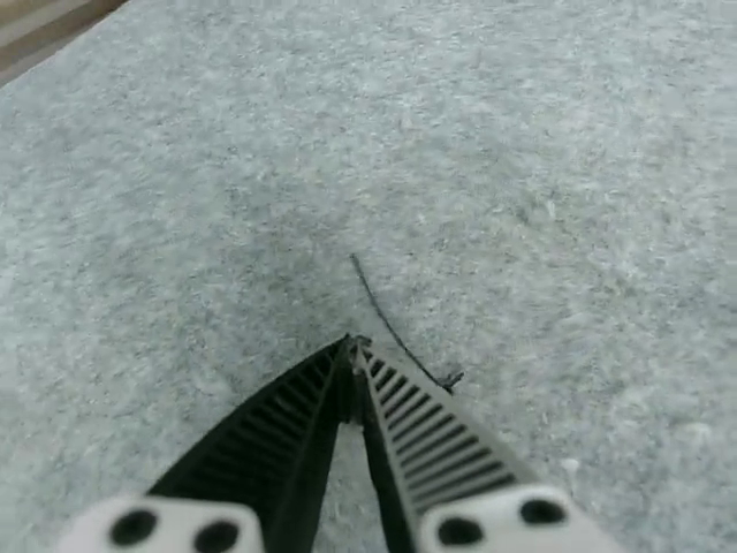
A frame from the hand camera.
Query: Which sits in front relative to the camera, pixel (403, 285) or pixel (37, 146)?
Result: Pixel (403, 285)
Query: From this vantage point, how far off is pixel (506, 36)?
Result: 0.312 meters
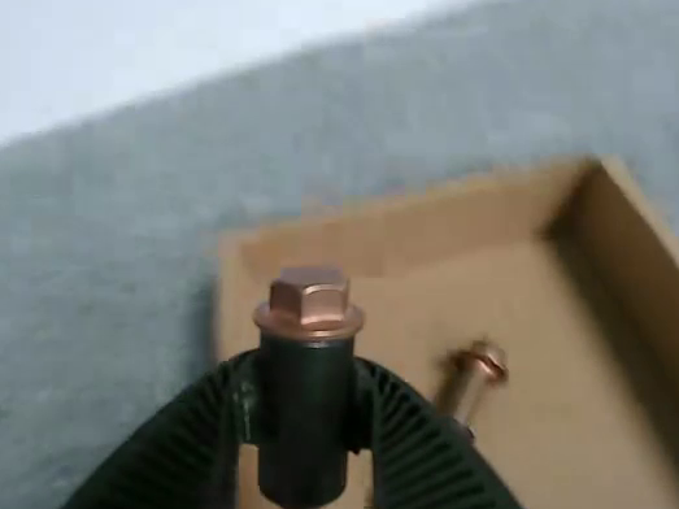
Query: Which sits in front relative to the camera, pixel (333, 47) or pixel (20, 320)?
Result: Pixel (20, 320)
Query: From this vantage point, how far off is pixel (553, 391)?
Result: 0.216 meters
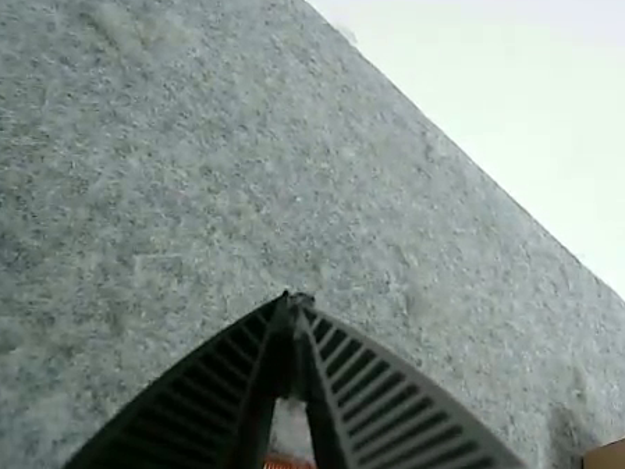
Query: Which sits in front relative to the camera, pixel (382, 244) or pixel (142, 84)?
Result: Pixel (142, 84)
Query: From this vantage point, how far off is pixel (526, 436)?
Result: 0.352 meters
